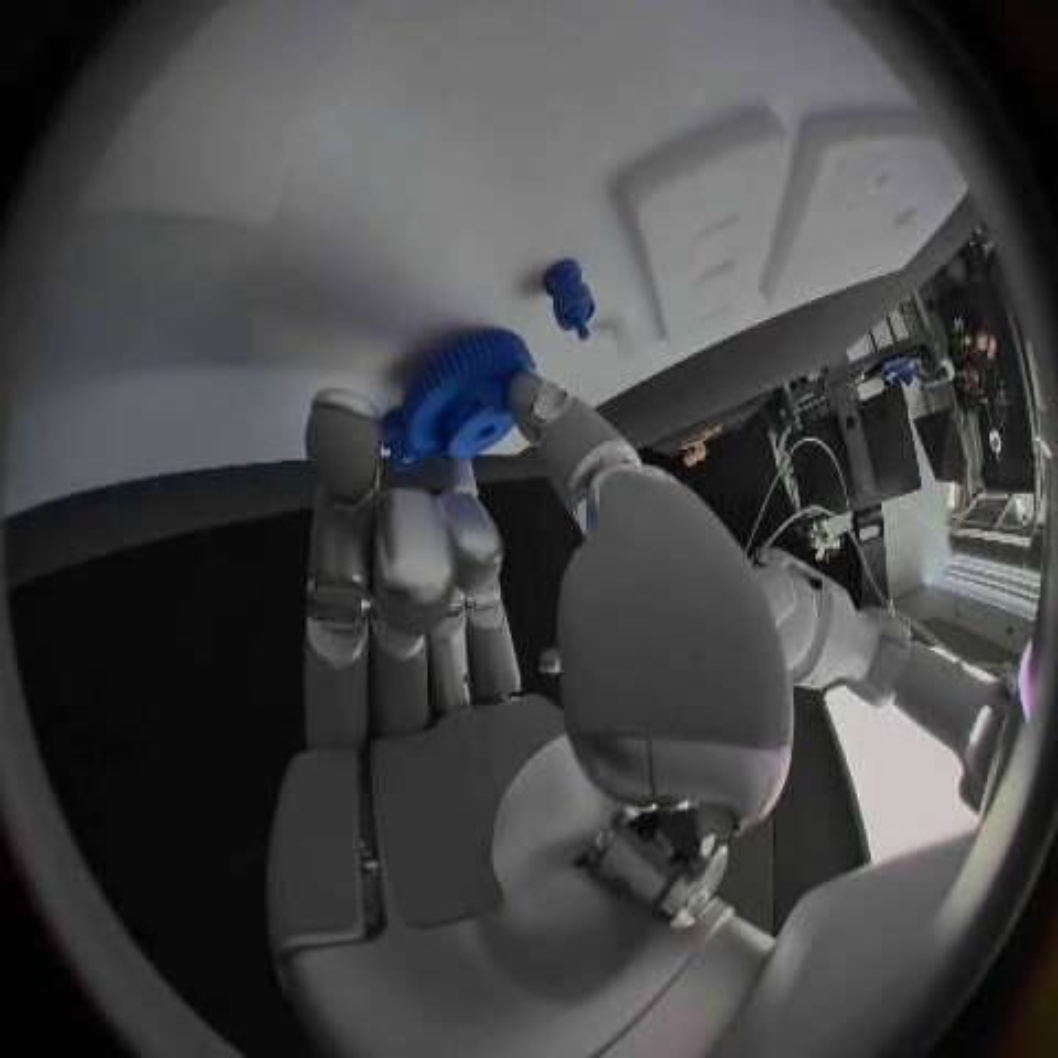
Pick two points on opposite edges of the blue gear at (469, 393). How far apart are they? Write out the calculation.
Physical span: about 7.2 cm
Edge pixels: (398, 465), (521, 342)
Span in pixels = sqrt((521 - 398)^2 + (465 - 342)^2) = 174 px
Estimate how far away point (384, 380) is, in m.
0.10
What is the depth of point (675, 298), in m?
0.11
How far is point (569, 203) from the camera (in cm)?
6.2
